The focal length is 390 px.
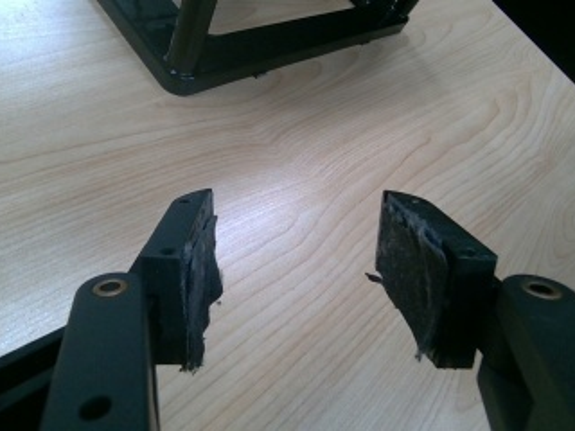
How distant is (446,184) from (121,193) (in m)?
0.229

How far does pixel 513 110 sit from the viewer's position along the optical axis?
0.406 meters

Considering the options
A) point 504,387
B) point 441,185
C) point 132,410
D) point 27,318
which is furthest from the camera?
point 441,185

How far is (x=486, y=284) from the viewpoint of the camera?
0.077 metres

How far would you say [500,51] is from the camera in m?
0.468

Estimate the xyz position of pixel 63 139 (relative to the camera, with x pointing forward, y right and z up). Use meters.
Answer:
(0.179, -0.108, 0.037)

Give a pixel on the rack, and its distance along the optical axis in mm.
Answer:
(238,45), 249 mm

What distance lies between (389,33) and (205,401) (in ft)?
1.120

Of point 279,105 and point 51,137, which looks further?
point 279,105

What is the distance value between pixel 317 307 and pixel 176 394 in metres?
0.079

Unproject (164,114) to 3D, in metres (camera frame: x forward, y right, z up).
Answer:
(0.213, -0.069, 0.057)

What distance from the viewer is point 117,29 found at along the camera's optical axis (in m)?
0.226

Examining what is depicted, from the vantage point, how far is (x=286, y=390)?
0.565ft

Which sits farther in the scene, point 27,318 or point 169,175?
point 169,175

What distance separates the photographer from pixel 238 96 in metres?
0.245

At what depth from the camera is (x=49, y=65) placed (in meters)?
0.194

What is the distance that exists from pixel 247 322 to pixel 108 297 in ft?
0.386

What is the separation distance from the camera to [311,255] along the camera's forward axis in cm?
21.2
